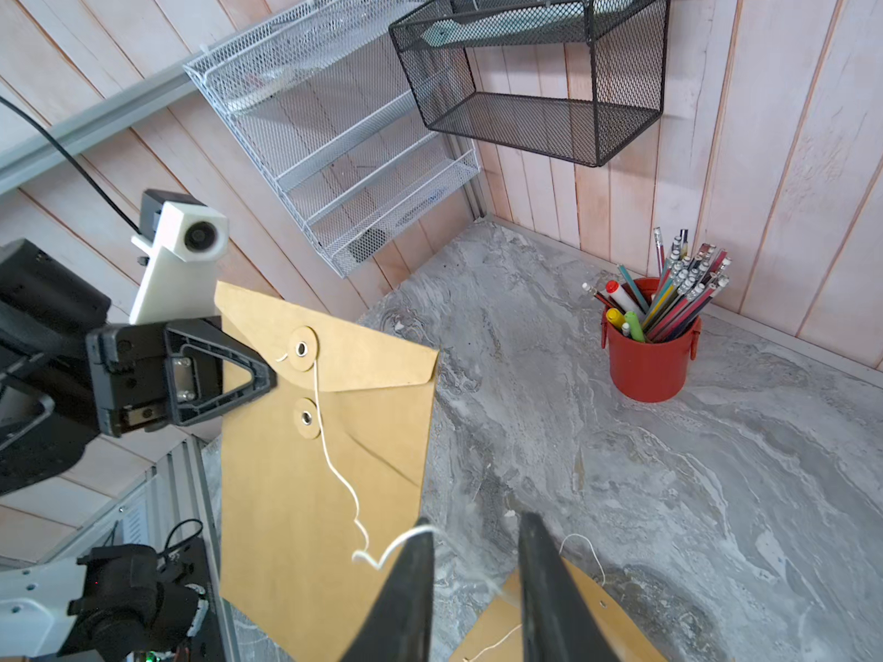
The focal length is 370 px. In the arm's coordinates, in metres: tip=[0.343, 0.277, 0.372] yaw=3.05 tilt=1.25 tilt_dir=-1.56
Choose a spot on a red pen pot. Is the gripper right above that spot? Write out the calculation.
Red pen pot: pixel (647, 368)
Spot straight below the gripper: below the image
Error right in the image ≈ 0.111 m
Error up in the image ≈ 0.235 m
Image right, in the arm's axes = (cos(yaw), sin(yaw)) = (cos(3.05), sin(3.05)) = (-0.996, 0.091)
Image up, in the arm's axes = (-sin(yaw), cos(yaw)) = (-0.091, -0.996)
Move = error right · image right + error up · image up = 0.111 · (-0.996, 0.091) + 0.235 · (-0.091, -0.996) = (-0.132, -0.224) m
New position = tip + move = (0.343, 0.277) + (-0.132, -0.224) = (0.211, 0.053) m
Length of the move = √((-0.132)² + (-0.224)²) = 0.260 m
Lined up (within 0.02 m)? 0.260 ≥ 0.02, so no
